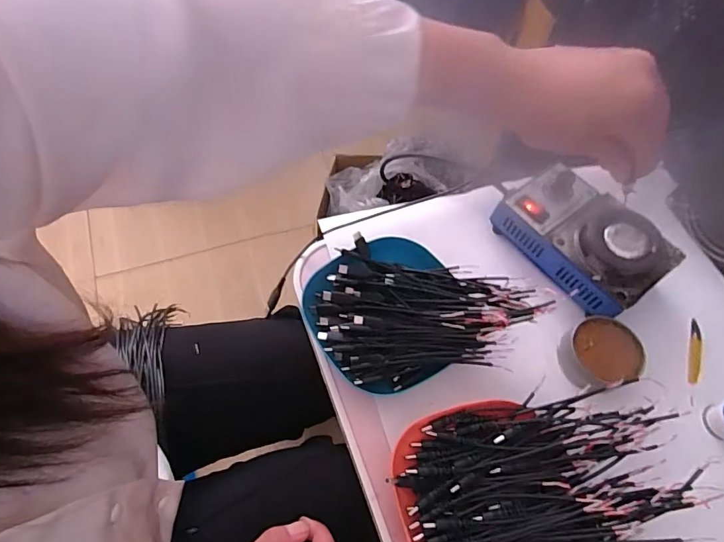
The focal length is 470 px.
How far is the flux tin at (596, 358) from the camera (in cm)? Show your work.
Endpoints: (558, 353), (645, 354)
True size: about 7.8 cm
Size in pixels = sqrt((645 - 558)^2 + (354 - 353)^2) = 87 px
Depth = focal length * true size / size in pixels = 470 * 7.8 / 87 = 42.1 cm
